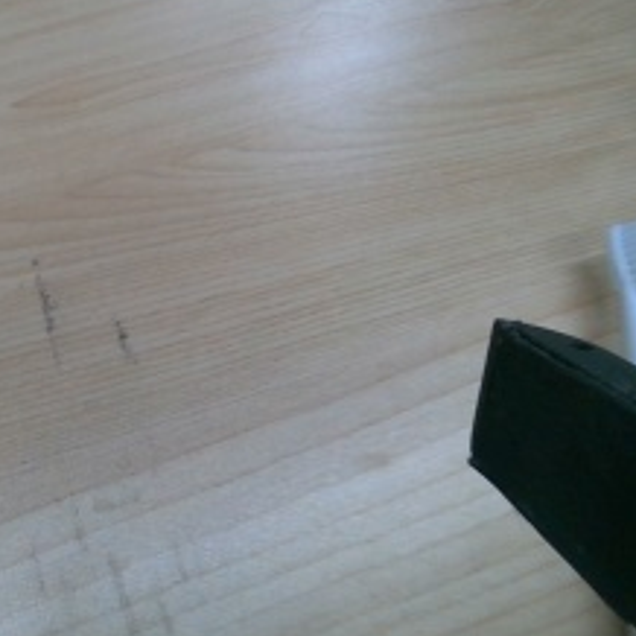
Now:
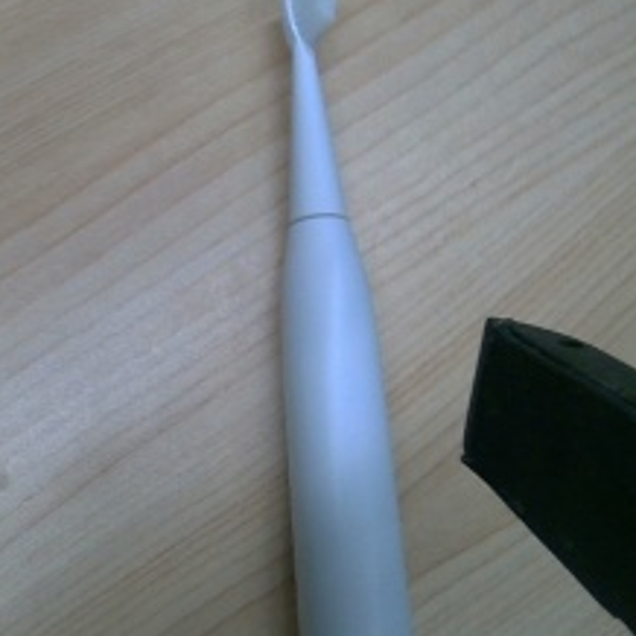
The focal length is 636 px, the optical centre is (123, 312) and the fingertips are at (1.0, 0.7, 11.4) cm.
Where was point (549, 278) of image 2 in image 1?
out of view
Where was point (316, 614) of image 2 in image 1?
out of view
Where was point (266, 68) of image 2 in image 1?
[574, 306]
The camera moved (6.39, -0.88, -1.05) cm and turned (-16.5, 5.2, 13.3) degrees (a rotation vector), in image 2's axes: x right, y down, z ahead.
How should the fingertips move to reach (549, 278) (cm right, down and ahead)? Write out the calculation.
In image 1: out of view, so can't triangulate
Depth ≈ 17.7 cm
Right of the camera ≈ 12.0 cm
Down from the camera ≈ -1.0 cm
Offset = (right, down, depth) - fingertips = (12.0, -1.0, 17.7) - (1.0, 0.7, 11.4) = (11.0, -1.7, 6.3) cm
If I closed now, would that point be between the fingertips? no
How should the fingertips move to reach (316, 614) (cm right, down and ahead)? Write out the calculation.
In image 1: out of view, so can't triangulate
Depth ≈ 14.8 cm
Right of the camera = (x - centre x) × depth / focal length = (316 - 123) × 14.8 / 636 = 4.5 cm
Down from the camera = (y - centre y) × depth / focal length = (614 - 312) × 14.8 / 636 = 7.0 cm
Offset = (right, down, depth) - fingertips = (4.5, 7.0, 14.8) - (1.0, 0.7, 11.4) = (3.5, 6.3, 3.4) cm
If I closed now, would that point be between the fingertips? no
